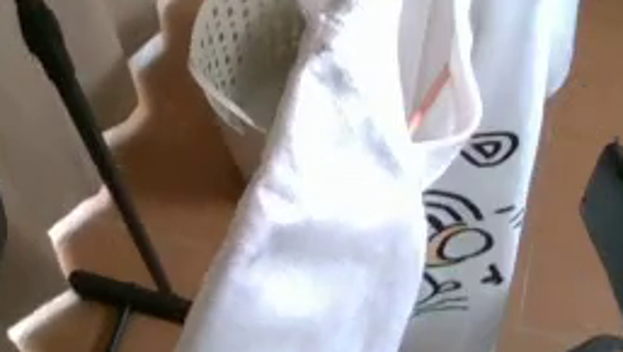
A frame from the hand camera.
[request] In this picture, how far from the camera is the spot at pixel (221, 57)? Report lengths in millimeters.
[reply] It's 1386 mm away.
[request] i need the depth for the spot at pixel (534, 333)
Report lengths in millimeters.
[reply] That's 1353 mm.
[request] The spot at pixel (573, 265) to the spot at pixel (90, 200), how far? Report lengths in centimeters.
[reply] 87.4 cm
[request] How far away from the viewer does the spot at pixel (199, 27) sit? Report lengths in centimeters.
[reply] Approximately 128.0 cm.
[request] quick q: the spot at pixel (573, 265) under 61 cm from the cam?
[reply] Nope.
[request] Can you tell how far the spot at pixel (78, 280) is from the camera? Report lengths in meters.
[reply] The spot at pixel (78, 280) sits about 1.378 m away.
